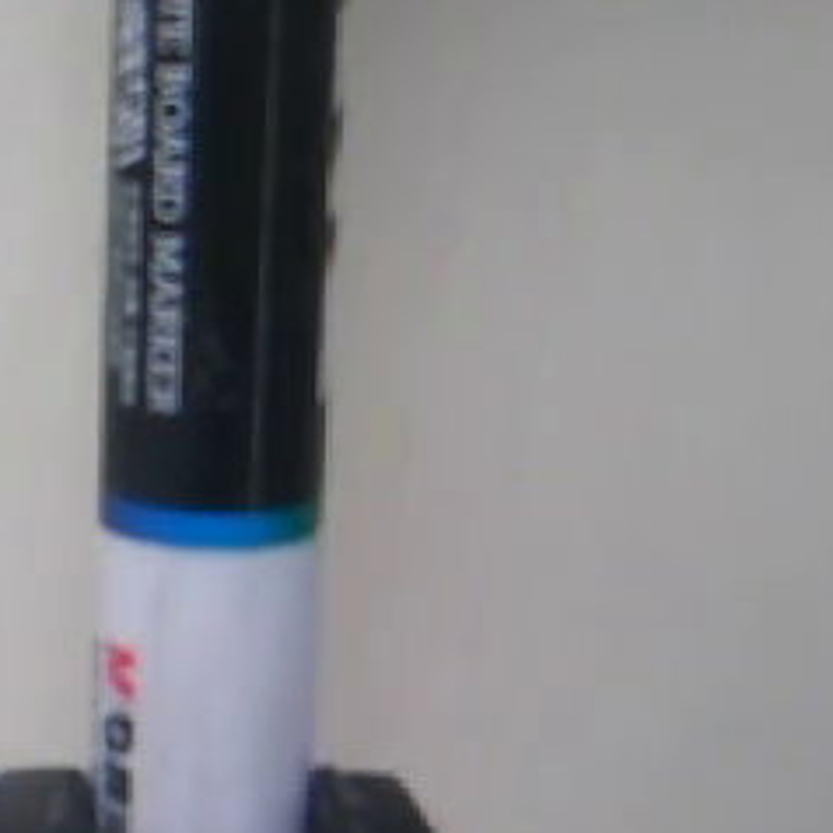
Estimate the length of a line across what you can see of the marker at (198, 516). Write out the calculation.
Physical size ≈ 1.2 cm
Edges: (102, 514), (316, 520)
Size in pixels = √((316 − 102)² + (520 − 514)²) = 214 px
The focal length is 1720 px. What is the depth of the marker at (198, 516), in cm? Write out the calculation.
Depth = focal length × physical size ÷ size in pixels = 1720 × 1.2 ÷ 214 = 9.6 cm
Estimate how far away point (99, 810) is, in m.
0.106
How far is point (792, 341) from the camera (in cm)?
13.6
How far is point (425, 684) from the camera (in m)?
0.148
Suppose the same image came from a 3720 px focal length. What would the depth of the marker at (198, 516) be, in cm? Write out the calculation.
Depth = focal length × physical size ÷ size in pixels = 3720 × 1.2 ÷ 214 = 20.9 cm
